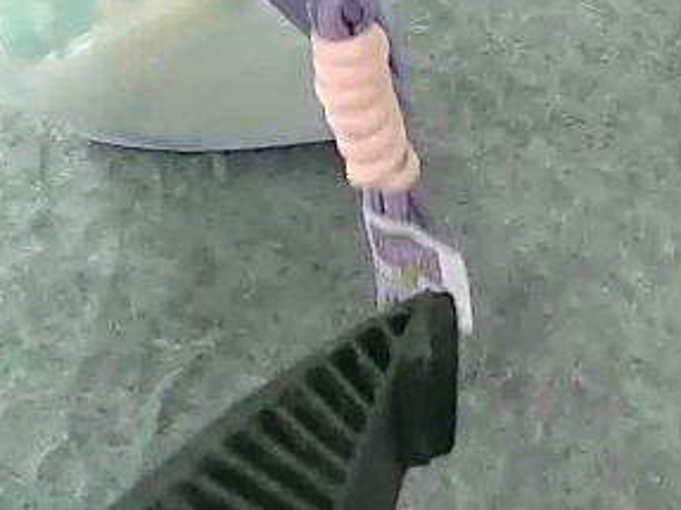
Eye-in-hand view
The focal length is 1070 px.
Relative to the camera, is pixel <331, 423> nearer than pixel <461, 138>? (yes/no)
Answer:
yes
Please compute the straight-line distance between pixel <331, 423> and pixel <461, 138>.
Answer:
about 26.7 cm
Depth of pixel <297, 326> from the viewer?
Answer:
about 34.8 cm
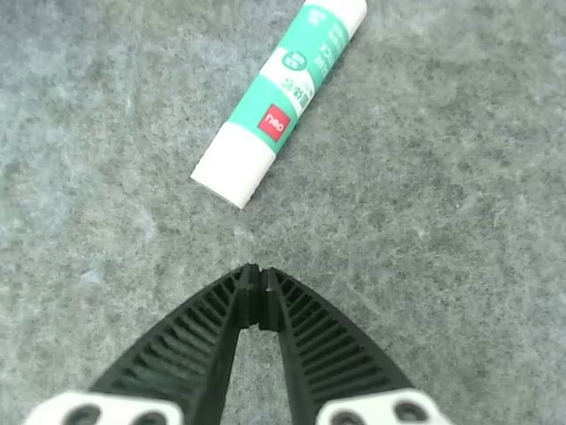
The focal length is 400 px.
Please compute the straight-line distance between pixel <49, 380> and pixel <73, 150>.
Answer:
about 7.6 cm
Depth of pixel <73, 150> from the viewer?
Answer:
about 13.7 cm
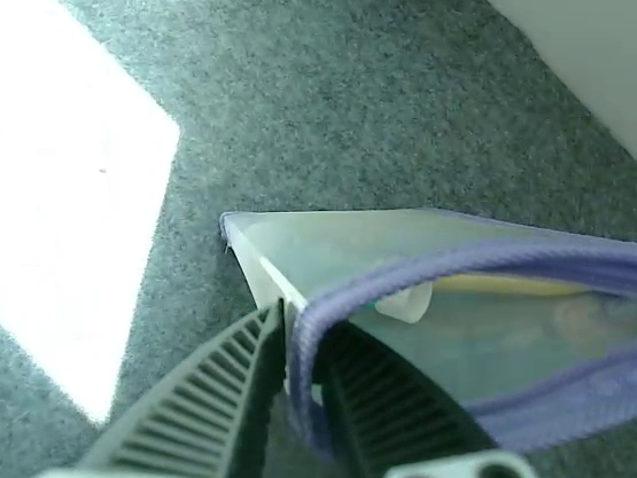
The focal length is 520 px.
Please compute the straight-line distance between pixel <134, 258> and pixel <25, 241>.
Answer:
about 5.1 cm
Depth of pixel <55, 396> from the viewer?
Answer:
about 24.5 cm
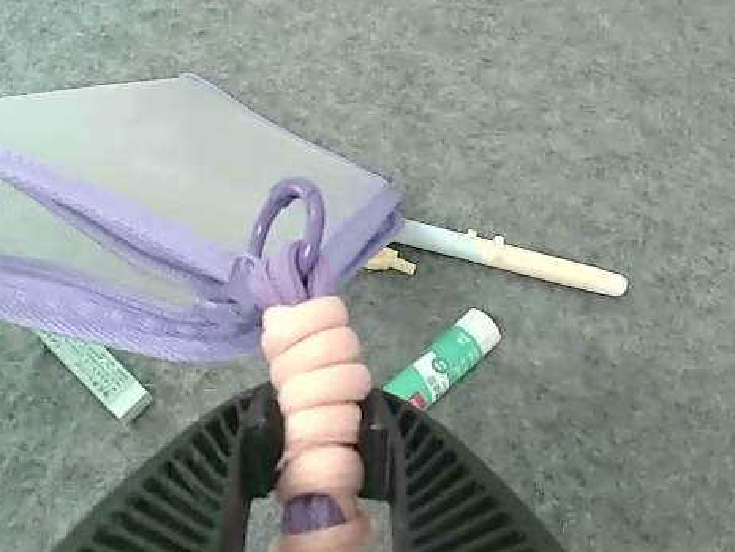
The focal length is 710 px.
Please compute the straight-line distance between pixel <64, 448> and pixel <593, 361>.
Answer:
about 24.0 cm
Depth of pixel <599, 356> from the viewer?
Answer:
about 34.1 cm
